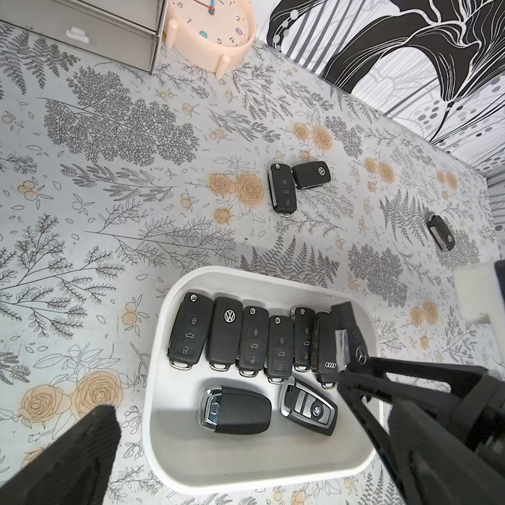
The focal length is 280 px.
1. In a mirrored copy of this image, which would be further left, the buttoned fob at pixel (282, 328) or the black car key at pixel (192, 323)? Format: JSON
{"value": "the buttoned fob"}
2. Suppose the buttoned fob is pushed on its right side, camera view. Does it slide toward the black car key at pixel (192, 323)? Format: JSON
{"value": "yes"}
